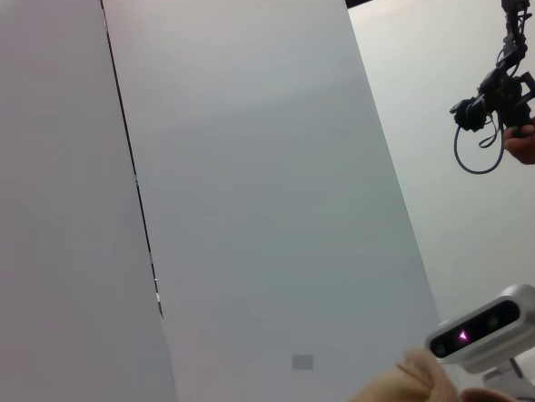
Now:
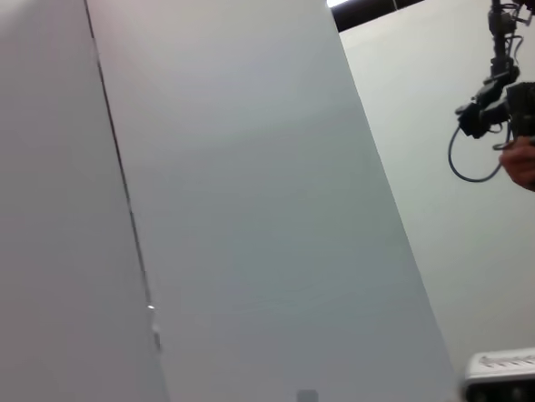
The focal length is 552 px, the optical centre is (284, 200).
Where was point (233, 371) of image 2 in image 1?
[235, 337]
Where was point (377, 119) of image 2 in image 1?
[386, 97]
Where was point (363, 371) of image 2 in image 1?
[362, 339]
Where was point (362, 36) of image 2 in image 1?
[374, 12]
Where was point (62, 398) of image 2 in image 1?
[69, 356]
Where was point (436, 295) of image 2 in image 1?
[440, 273]
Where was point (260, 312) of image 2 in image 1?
[262, 281]
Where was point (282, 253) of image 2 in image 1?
[285, 224]
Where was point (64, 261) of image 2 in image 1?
[72, 226]
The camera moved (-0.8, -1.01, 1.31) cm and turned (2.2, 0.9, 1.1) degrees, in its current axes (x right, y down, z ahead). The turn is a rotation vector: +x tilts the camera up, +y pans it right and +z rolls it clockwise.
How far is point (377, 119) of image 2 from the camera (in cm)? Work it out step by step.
Match in image 1: (386, 97)
Lens distortion: small
Corrected for the turn = (386, 97) rotated by (-2.2, -0.9, -1.1) degrees = (375, 117)
Parallax in x = 375 − 377 = -2 px, too small to triangulate
Depth ≈ 276.4 cm
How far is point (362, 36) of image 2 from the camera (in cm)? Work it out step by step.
Match in image 1: (374, 12)
Lens distortion: small
Corrected for the turn = (374, 12) rotated by (-2.2, -0.9, -1.1) degrees = (361, 34)
Parallax in y = 34 − 36 = -2 px, too small to triangulate
Depth ≈ 306.3 cm
